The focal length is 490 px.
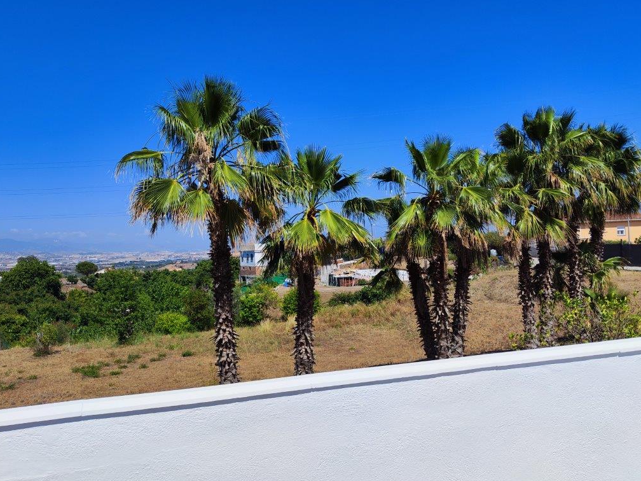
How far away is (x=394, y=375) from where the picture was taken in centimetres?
270

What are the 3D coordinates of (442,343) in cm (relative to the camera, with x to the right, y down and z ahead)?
(277, 237, 1152)

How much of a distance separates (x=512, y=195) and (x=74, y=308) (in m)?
42.2

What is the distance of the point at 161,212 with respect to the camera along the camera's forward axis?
7.81 m

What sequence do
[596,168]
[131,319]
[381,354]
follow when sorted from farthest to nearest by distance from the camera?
[131,319]
[381,354]
[596,168]

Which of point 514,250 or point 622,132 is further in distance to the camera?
point 622,132

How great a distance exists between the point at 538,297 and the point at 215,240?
28.9 feet

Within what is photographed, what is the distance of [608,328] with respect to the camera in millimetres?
6411

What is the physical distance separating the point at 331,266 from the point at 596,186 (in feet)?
24.2

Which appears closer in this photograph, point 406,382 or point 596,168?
point 406,382

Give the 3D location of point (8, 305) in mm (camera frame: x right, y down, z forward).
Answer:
(-24146, 5046, 36733)

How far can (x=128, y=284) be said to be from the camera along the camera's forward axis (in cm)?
2718

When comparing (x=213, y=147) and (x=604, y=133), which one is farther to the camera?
(x=604, y=133)

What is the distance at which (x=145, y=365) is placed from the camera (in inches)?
700

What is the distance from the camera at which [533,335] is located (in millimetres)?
7829

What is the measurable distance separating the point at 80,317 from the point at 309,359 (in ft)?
99.2

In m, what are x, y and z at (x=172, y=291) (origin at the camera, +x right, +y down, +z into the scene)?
(-11.47, 3.92, 37.60)

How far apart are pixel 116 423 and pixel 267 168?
6904 millimetres

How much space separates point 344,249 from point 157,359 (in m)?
12.0

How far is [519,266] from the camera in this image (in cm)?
1315

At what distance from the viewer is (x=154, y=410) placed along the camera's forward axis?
2.27m

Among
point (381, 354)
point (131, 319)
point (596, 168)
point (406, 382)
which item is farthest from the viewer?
point (131, 319)

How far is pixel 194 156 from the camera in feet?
27.4
